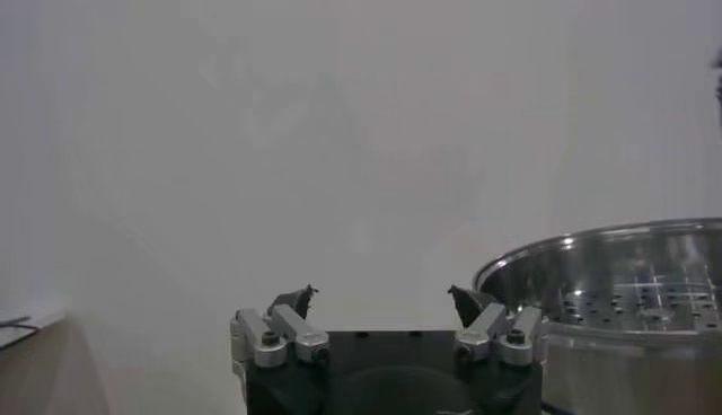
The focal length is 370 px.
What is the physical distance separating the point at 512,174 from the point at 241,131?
0.442 meters

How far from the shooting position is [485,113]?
59.0 cm

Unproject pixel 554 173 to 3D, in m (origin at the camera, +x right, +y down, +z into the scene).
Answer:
(0.316, -0.059, 0.608)

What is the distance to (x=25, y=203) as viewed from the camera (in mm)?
595

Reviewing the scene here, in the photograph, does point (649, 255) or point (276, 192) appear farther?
point (276, 192)

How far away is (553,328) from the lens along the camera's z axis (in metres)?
0.255

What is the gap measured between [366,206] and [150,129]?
1.194 feet

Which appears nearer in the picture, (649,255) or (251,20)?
(649,255)

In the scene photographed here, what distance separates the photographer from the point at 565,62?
0.585m

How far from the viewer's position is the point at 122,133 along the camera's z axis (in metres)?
0.584

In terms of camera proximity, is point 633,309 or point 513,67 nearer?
point 633,309

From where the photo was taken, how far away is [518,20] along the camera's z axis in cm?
57.2

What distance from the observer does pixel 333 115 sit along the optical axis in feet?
1.921

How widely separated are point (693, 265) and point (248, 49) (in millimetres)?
640

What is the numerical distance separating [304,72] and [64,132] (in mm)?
392

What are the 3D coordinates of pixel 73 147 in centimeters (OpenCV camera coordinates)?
(-46.1, -9.9, 58.5)

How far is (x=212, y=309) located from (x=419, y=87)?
49.9cm

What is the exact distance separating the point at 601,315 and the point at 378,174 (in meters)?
0.352

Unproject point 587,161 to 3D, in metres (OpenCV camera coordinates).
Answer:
(0.371, -0.078, 0.609)

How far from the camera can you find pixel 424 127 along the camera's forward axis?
0.591 metres

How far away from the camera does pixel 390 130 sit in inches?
23.22
